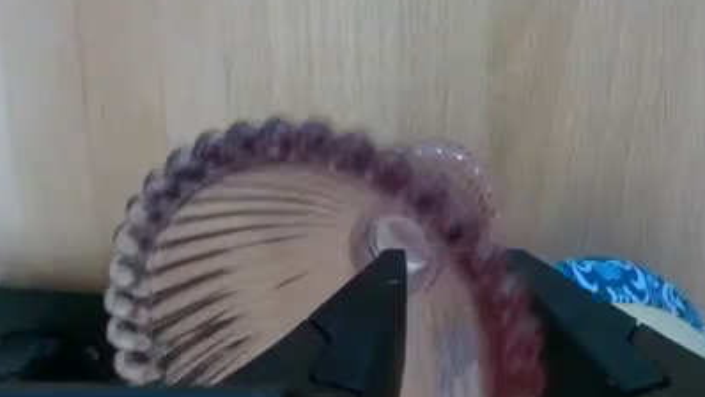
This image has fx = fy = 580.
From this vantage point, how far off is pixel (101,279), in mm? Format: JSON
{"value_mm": 363}
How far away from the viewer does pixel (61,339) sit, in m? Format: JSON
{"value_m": 0.341}
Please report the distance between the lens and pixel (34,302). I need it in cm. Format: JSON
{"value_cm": 34.7}
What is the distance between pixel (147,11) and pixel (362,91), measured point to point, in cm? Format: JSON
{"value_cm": 20.2}
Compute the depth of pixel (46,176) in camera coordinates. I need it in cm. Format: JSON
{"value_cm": 35.2}
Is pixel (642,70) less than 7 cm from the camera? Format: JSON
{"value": false}
